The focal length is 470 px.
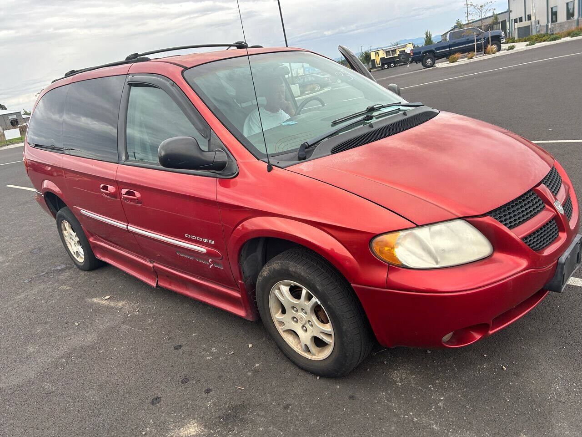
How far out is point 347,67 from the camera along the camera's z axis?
403 cm

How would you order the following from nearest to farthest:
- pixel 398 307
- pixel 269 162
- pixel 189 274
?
pixel 398 307
pixel 269 162
pixel 189 274

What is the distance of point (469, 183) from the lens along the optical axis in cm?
231

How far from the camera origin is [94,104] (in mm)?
3805

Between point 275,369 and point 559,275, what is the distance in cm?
163

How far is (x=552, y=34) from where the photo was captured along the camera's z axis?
1319 inches

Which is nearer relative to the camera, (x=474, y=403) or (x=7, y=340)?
(x=474, y=403)

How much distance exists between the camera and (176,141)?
8.41 ft

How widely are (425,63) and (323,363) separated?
29.6 m

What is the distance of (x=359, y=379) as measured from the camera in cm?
263

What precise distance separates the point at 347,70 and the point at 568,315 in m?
2.37

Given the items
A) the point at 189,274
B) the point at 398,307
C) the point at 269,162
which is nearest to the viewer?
the point at 398,307

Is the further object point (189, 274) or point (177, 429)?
point (189, 274)

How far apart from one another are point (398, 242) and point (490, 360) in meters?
1.02

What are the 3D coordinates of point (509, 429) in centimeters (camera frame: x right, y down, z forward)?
(98, 95, 213)

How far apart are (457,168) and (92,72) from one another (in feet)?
10.3

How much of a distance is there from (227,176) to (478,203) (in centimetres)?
134

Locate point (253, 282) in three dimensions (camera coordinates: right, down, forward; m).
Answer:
(-0.23, 0.39, 2.90)

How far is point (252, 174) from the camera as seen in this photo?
2.61m

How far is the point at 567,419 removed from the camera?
6.98 ft

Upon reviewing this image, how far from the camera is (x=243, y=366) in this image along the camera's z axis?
9.64ft

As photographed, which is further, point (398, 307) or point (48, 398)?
point (48, 398)

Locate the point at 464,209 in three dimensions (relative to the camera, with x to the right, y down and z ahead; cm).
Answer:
(79, -4, 216)
